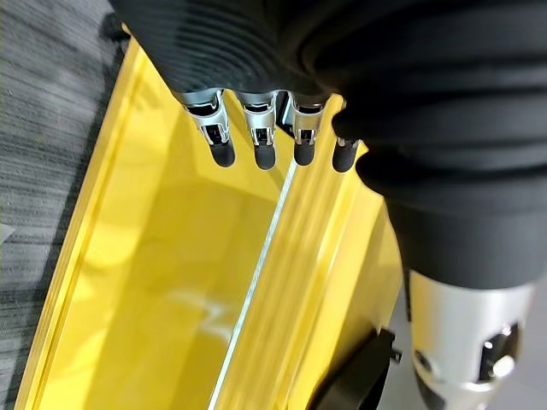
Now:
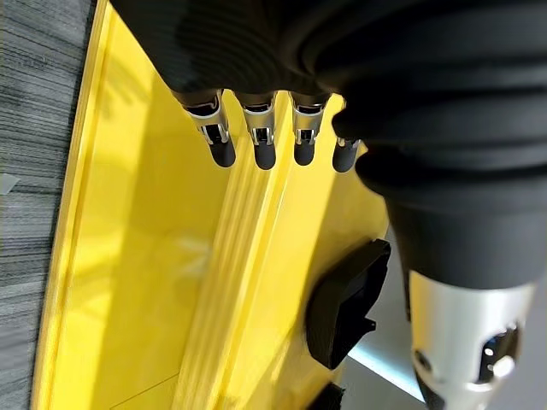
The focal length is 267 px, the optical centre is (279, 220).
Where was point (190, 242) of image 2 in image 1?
[186, 300]
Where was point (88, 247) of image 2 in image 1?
[76, 312]
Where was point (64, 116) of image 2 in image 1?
[73, 166]
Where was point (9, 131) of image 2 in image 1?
[12, 181]
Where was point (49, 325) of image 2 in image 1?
[23, 399]
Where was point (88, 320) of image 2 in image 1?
[65, 393]
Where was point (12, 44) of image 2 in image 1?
[28, 96]
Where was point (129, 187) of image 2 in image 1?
[130, 247]
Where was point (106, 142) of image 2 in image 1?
[112, 202]
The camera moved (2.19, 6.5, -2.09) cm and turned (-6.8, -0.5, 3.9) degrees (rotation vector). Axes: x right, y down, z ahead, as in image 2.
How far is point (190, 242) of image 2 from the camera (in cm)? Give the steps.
Same point in image 1: (186, 300)
Lens distortion: small
Corrected for the turn = (186, 300) rotated by (6.8, 0.5, -3.9) degrees = (196, 272)
Shift in y = 272 - 242 = 30 px
Pixels from centre = 272 - 220 = 52 px
Depth = (focal length × move down - pixels from centre × move ahead) / shift = (267 × 6.5 - 52 × (-2.09)) / 30 = (1735.5 - (-108.68)) / 30 = 1844.18 / 30 = 61.5 cm
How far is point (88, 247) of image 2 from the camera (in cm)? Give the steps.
Same point in image 1: (76, 312)
Lens distortion: small
Corrected for the turn = (76, 312) rotated by (6.8, 0.5, -3.9) degrees = (92, 290)
Shift in y = 290 - 247 = 43 px
Pixels from centre = 290 - 220 = 70 px
Depth = (focal length × move down - pixels from centre × move ahead) / shift = (267 × 6.5 - 70 × (-2.09)) / 43 = (1735.5 - (-146.3)) / 43 = 1881.8 / 43 = 43.8 cm
